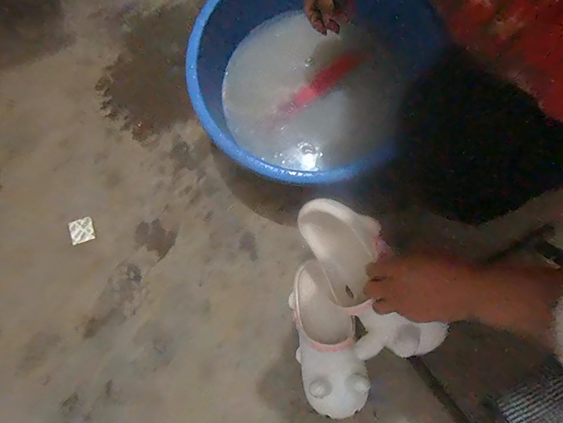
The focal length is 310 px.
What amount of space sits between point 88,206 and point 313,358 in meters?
0.483

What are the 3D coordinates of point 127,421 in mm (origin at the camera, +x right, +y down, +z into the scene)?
(-239, 327, 489)

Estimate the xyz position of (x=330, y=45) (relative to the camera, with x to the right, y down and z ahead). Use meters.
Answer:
(0.087, -0.293, 0.553)

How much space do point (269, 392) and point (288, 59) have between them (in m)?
0.573

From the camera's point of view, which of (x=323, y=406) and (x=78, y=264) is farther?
(x=78, y=264)

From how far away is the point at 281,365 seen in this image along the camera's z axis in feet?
1.714

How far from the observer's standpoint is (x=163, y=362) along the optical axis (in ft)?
1.692

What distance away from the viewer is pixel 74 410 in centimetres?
49.9

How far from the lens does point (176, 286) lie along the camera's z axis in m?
0.545

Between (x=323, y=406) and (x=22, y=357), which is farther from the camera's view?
(x=22, y=357)

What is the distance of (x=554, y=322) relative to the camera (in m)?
0.203

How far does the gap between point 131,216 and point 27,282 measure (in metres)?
0.210

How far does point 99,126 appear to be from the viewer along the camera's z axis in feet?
1.967

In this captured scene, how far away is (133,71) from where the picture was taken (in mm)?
637

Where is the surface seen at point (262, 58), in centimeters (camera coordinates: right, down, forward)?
(-3.4, -27.7, 57.1)

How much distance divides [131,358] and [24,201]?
1.145ft

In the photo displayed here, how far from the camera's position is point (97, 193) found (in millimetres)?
591

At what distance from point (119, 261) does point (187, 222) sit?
0.455 ft

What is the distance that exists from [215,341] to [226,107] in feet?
1.318

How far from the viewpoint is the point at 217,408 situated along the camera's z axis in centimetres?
50.6

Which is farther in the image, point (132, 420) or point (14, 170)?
point (14, 170)
